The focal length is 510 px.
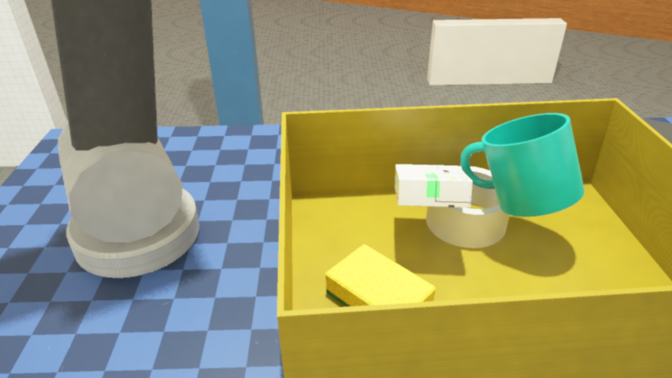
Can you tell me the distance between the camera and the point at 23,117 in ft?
6.606

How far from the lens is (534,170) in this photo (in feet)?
1.590

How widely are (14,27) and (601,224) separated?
198.1 cm

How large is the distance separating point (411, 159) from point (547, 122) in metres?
0.165

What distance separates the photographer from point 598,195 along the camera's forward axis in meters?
0.649

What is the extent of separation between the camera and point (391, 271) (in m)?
0.501

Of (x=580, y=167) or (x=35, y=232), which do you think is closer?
(x=35, y=232)

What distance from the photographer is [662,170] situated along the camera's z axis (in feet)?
1.747

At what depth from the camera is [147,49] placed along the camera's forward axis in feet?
1.539

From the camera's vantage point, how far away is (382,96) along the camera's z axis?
2.665 metres

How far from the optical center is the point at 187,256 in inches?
22.36

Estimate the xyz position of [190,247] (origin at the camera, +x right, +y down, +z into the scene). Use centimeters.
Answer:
(-16.5, 6.7, 58.0)

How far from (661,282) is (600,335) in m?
0.196

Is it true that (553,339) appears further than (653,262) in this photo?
No

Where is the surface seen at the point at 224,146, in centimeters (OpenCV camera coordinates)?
(-16.6, -6.3, 76.2)

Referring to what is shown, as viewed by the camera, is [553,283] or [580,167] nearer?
[553,283]

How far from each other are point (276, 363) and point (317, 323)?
12.7cm
